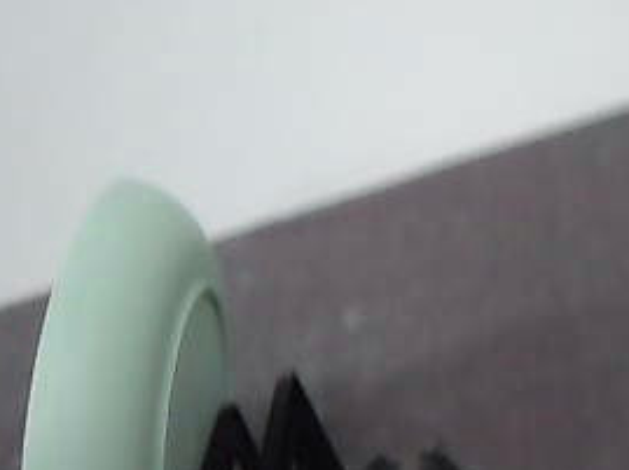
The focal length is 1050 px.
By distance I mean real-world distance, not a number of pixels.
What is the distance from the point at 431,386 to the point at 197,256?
0.612ft

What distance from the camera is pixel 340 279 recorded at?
674 millimetres

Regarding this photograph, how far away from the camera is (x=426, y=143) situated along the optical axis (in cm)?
77.3

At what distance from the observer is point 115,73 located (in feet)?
2.522

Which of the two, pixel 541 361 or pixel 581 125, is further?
pixel 581 125

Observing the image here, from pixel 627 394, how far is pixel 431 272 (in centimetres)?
19.1

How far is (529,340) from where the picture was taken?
535 millimetres

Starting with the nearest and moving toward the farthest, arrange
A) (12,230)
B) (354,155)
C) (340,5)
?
1. (340,5)
2. (354,155)
3. (12,230)

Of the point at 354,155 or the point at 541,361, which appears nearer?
the point at 541,361

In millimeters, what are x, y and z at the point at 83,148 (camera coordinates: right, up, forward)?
(-170, 64, 798)

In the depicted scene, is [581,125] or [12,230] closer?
[581,125]

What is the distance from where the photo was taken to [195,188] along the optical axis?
0.804m

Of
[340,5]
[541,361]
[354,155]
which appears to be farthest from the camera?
[354,155]

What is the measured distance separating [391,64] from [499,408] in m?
0.326

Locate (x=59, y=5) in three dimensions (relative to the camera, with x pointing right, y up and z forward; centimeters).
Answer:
(-17.5, 15.8, 74.9)

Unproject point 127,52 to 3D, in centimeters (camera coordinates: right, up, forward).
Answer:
(-13.1, 12.9, 76.0)

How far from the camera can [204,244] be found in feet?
1.352

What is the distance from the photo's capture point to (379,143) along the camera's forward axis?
2.546 ft

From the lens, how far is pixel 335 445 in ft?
1.709

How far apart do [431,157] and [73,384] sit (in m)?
0.504

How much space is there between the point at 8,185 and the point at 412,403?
0.420 meters

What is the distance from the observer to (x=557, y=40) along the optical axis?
72.8 cm

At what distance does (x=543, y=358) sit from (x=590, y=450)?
0.077 meters
